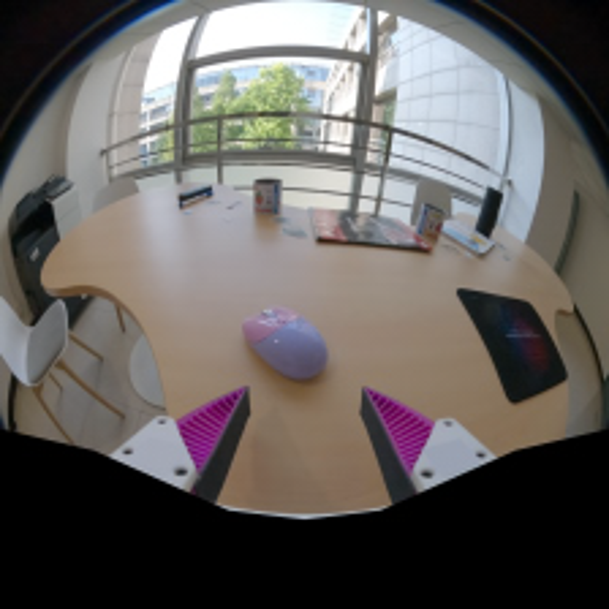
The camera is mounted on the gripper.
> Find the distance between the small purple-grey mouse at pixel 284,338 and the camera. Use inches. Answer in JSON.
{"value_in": 8.9}
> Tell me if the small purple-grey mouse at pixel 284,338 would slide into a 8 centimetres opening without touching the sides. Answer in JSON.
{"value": true}
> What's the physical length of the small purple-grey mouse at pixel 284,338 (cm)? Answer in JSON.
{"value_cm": 8.3}
